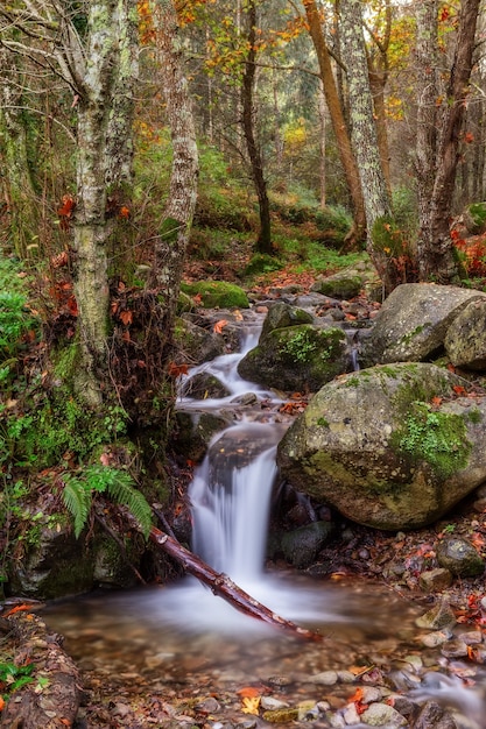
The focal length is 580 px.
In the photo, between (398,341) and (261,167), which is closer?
(398,341)

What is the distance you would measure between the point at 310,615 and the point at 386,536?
48.3 inches

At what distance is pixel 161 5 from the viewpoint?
6.85 m

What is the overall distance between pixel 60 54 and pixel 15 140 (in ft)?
15.1

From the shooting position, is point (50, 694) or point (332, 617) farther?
point (332, 617)

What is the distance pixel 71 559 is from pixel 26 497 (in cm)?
65

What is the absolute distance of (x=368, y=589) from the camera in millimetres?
4980

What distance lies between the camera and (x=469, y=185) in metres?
26.3

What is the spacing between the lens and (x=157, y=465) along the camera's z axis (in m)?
5.61

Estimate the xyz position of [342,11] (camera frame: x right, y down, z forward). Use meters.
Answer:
(1.71, -6.11, 10.05)

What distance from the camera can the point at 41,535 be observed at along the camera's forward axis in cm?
477

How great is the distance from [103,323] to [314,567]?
2.97m

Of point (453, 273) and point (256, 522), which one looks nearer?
point (256, 522)

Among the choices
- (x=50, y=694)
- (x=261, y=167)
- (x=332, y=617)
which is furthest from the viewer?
(x=261, y=167)

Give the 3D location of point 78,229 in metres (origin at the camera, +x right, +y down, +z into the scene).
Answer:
(-1.39, -1.14, 4.93)

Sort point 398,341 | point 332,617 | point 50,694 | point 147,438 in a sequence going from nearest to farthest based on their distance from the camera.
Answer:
point 50,694, point 332,617, point 147,438, point 398,341

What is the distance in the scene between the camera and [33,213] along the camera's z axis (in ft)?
22.2

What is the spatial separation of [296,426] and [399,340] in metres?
2.33

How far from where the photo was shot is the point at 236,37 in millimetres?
14070

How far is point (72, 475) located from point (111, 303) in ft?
4.98

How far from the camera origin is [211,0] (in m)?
15.5

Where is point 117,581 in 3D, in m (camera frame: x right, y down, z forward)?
(-1.09, 1.88, 5.05)

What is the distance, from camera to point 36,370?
210 inches
